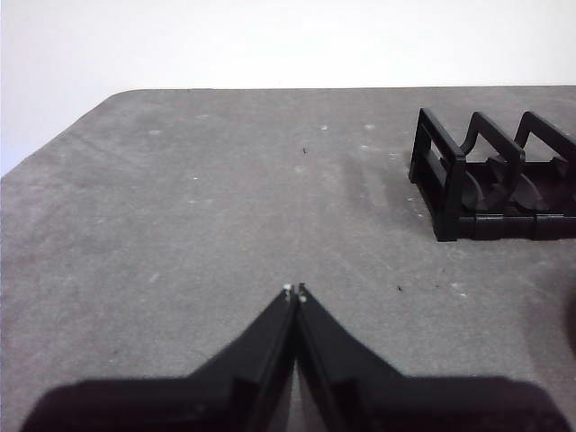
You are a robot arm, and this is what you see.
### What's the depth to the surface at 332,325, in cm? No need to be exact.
~10 centimeters.

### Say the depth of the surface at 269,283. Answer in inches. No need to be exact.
~12 inches.

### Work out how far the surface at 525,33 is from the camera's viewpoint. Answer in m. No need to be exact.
~0.71 meters.

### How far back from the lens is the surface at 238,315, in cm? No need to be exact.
~28 centimeters.

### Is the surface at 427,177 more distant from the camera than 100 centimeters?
Nope.

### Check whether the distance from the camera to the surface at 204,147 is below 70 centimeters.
Yep.

